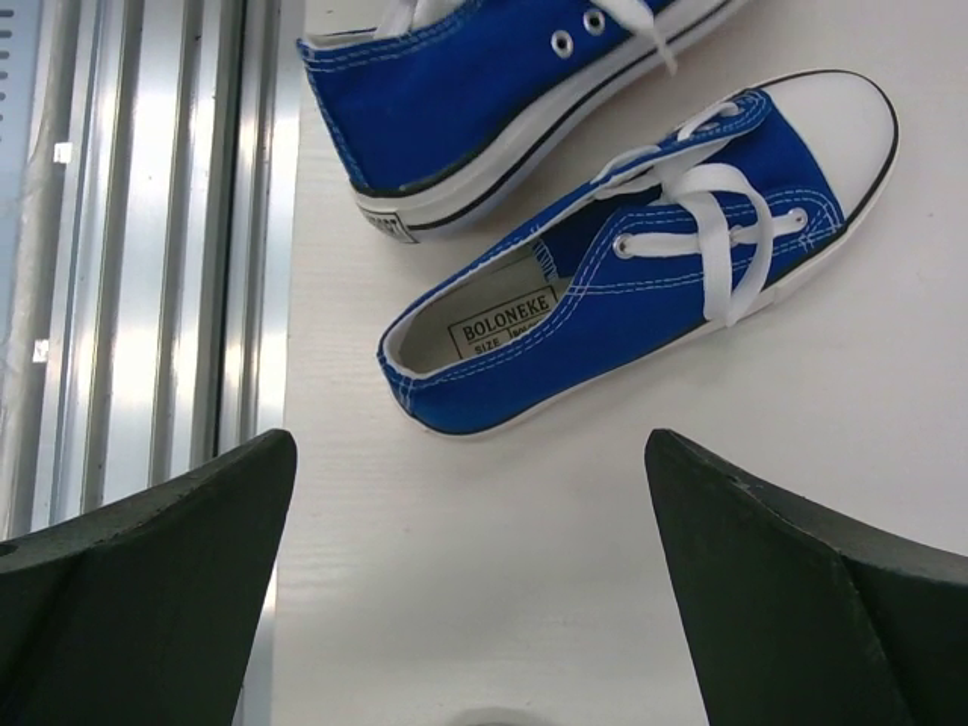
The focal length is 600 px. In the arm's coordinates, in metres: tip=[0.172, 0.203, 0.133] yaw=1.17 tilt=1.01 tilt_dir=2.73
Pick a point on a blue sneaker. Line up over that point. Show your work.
Blue sneaker: pixel (704, 226)
Going straight down, the gripper lands at: (463, 448)
Gap right in the picture ≈ 0.087 m
Gap up in the picture ≈ 0.082 m
Picture right, in the arm's axes = (cos(yaw), sin(yaw)) = (cos(1.17), sin(1.17)) = (0.390, 0.921)
Picture up, in the arm's axes = (-sin(yaw), cos(yaw)) = (-0.921, 0.390)
Move = gap right × picture right + gap up × picture up = 0.087 × (0.390, 0.921) + 0.082 × (-0.921, 0.390) = (-0.042, 0.112) m
Target = tip + move = (0.172, 0.203) + (-0.042, 0.112) = (0.130, 0.315) m
Distance to move = √((-0.042)² + 0.112²) = 0.120 m
Already lined up (within 0.02 m)? 0.120 ≥ 0.02, so no
